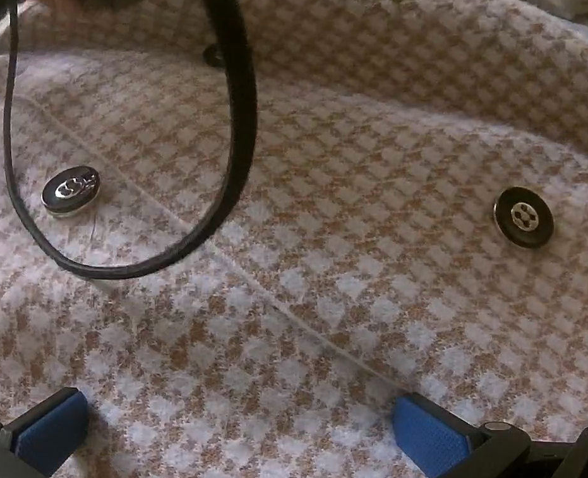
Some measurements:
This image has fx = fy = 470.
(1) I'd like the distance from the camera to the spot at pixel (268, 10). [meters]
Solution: 0.273
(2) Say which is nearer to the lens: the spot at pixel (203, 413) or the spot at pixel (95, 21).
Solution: spot at pixel (203, 413)
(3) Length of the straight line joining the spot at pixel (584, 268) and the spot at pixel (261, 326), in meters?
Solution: 0.144
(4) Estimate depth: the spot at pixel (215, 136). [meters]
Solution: 0.221
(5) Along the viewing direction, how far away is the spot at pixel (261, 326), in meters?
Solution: 0.160
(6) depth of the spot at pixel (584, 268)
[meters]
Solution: 0.182
